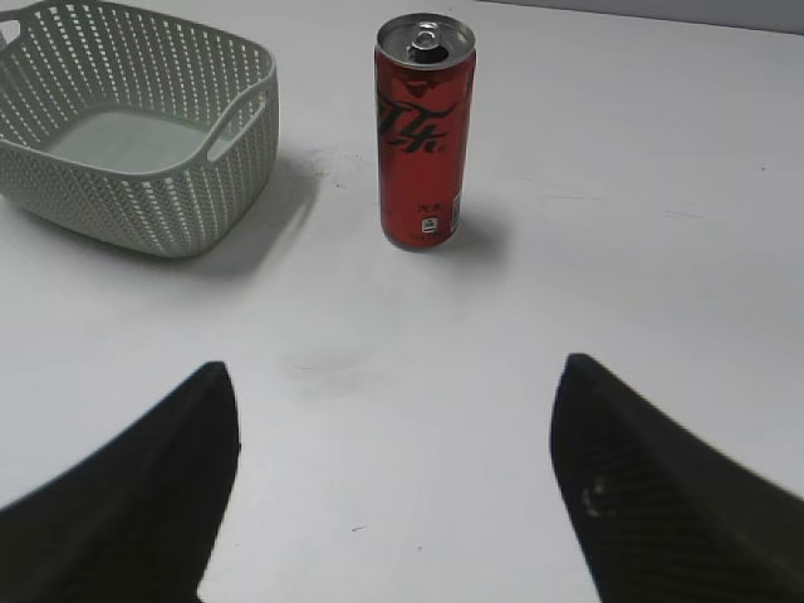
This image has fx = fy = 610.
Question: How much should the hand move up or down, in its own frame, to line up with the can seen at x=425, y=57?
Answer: 0.045 meters up

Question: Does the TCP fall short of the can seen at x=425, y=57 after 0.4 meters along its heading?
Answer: Nope

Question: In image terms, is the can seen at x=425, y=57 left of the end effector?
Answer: Nope

